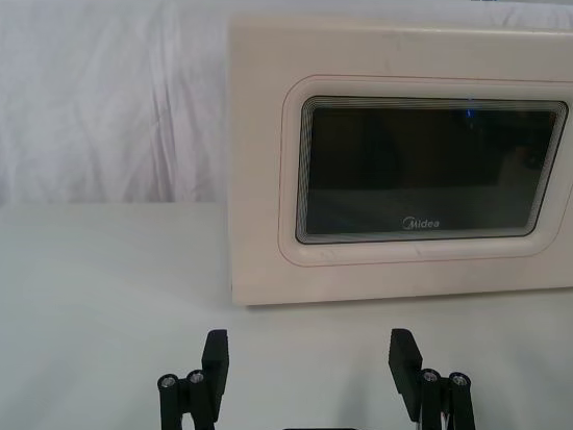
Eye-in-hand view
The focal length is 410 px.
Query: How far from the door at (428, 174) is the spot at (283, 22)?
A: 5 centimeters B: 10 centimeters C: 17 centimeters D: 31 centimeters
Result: C
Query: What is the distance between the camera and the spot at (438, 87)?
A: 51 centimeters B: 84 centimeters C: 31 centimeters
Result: C
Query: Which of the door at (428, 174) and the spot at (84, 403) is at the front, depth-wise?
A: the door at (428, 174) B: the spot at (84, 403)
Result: B
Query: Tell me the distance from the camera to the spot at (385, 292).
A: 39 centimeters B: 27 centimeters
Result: A
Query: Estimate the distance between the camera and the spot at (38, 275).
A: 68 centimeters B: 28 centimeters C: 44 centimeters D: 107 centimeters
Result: C
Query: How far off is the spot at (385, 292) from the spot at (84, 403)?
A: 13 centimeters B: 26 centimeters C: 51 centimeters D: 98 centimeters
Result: B
